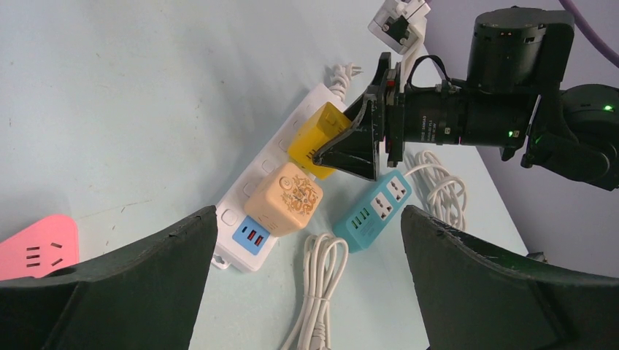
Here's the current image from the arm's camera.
left or right of the jaws: the adapter @ (x=360, y=226) right
How much left-right adjustment before the fingers are lined up with the pink socket block @ (x=39, y=251)? [m] left by 0.213 m
How far does the hand need to go straight ahead to be even with the pink socket block @ (x=39, y=251)? [m] 0.031 m
